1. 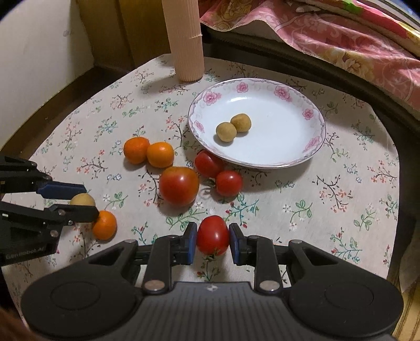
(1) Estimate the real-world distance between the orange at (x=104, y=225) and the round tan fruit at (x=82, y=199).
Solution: Around 1.4 in, point to point.
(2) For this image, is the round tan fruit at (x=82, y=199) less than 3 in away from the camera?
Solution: no
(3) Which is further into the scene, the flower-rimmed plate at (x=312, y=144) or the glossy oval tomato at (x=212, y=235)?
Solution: The flower-rimmed plate, I'd say.
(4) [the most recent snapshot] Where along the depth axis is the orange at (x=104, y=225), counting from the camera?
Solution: Approximately 7.0 in.
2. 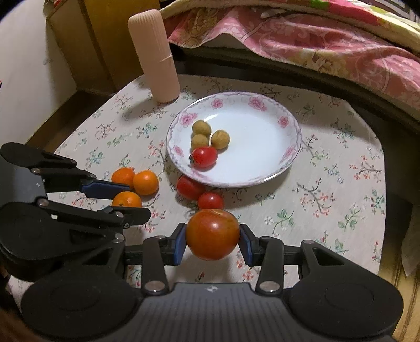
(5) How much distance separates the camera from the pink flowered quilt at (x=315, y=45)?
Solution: Around 8.4 in.
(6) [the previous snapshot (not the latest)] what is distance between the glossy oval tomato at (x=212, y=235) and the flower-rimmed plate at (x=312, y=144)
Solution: Approximately 6.7 in.
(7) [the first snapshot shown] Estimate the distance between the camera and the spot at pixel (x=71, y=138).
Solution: The spot at pixel (x=71, y=138) sits about 11.2 in away.
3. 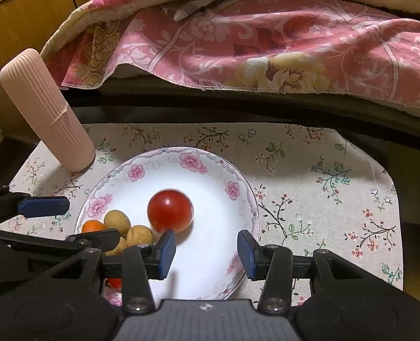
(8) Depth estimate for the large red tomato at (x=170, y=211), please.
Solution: 7.5 in or so.
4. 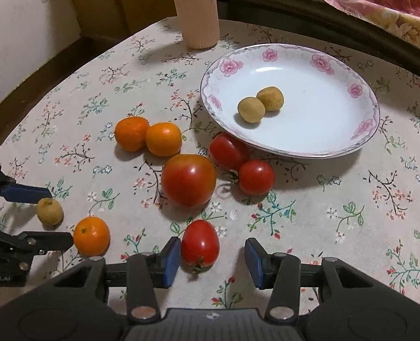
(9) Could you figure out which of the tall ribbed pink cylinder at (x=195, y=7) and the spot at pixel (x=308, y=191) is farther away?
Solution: The tall ribbed pink cylinder at (x=195, y=7), it's more distant.
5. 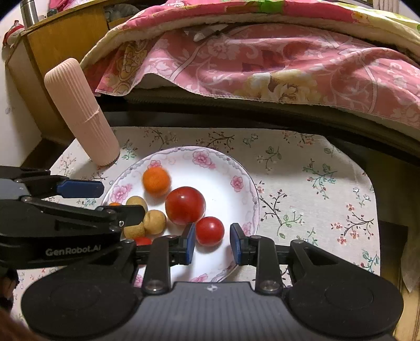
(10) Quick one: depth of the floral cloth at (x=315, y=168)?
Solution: Estimated at 9.0 in.
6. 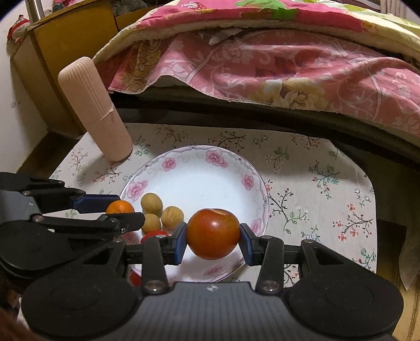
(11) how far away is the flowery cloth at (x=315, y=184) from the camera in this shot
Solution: Approximately 9.4 in.
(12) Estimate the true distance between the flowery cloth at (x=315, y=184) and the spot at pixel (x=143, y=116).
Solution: About 11.9 in, straight-line.
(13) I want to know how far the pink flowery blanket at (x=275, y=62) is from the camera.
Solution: It's about 7.5 in away.
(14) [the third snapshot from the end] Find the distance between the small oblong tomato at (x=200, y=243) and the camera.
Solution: Around 5.7 in.
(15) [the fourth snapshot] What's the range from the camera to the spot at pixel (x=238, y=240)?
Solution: I'd estimate 6.7 in.
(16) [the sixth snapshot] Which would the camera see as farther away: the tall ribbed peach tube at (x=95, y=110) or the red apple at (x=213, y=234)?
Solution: Probably the tall ribbed peach tube.
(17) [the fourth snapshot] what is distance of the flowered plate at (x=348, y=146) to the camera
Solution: It's about 6.5 in away.
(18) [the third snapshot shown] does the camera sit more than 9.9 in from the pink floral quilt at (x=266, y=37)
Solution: no
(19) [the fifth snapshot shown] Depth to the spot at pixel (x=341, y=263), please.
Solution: It's 2.4 in away.
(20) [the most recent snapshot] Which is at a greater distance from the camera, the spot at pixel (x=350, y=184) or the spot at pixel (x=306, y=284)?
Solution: The spot at pixel (x=350, y=184) is the more distant one.
